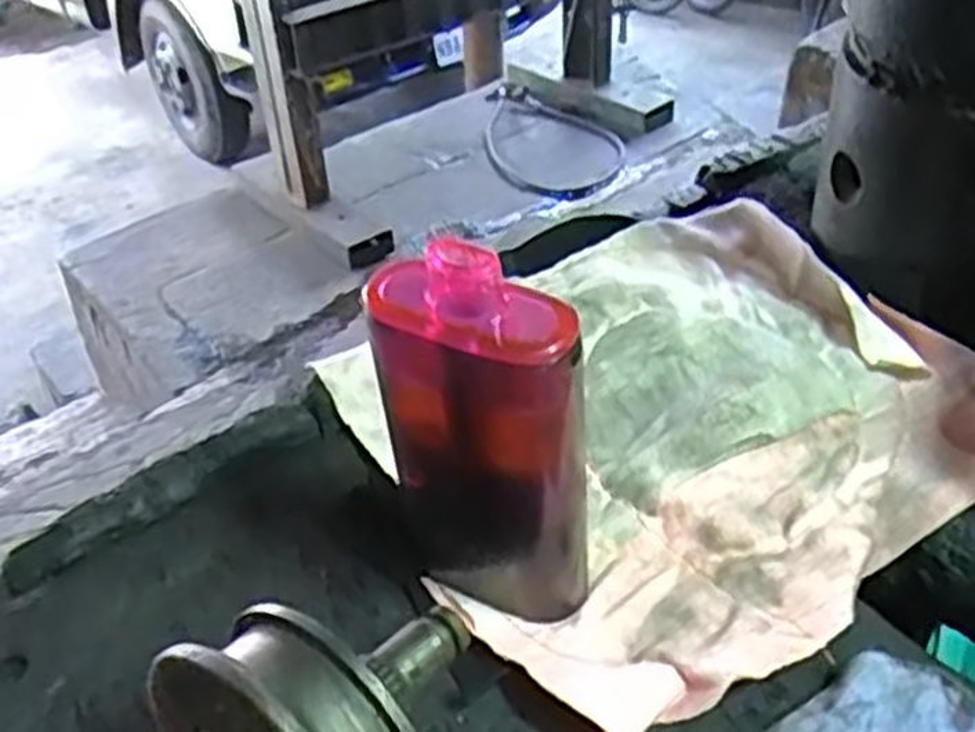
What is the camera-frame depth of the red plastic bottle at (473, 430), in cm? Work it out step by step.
Edges: (459, 237), (530, 621)
Actual span across the line of sight ≈ 8.8 cm
Span in pixels = √((530 − 459)² + (621 − 237)²) = 391 px
Focal length ≈ 1030 px
Distance from the camera = focal length × actual span / span in pixels = 1030 × 8.8 / 391 = 23.2 cm
